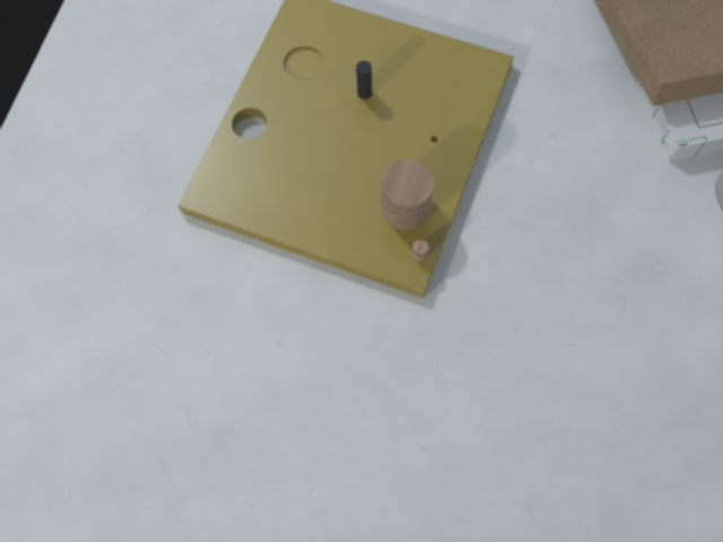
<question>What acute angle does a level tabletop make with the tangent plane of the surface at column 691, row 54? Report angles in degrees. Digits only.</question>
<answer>12</answer>
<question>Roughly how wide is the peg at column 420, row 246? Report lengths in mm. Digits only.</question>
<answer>10</answer>
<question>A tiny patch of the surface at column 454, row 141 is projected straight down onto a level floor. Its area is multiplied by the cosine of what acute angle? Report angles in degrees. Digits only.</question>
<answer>0</answer>
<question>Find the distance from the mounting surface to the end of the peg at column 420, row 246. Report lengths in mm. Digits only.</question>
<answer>14</answer>
